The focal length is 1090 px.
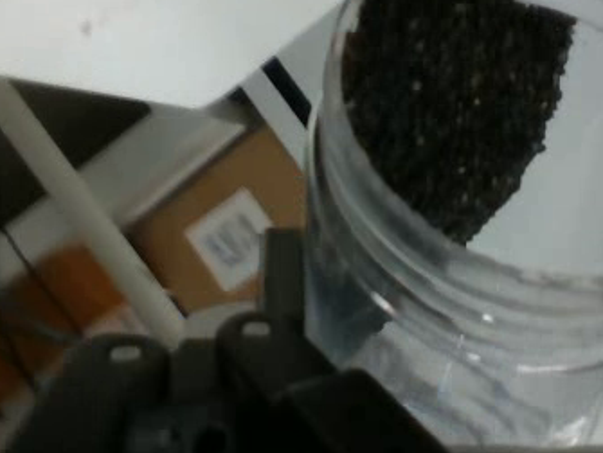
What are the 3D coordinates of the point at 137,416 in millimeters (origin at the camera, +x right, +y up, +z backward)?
(-20, -23, -135)

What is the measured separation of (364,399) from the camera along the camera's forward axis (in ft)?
0.388

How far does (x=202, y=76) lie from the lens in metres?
0.759

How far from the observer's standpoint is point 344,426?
11.4 centimetres

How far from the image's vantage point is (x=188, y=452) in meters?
0.139

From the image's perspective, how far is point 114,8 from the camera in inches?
22.27

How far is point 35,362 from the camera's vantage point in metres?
1.262

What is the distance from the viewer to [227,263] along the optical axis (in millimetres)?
1351

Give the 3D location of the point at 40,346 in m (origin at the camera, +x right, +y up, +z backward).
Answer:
(-0.298, -0.136, -1.257)

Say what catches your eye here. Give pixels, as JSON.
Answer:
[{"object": "jar", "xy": [539, 164]}, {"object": "granules", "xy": [461, 96]}]

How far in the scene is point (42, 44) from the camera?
549mm
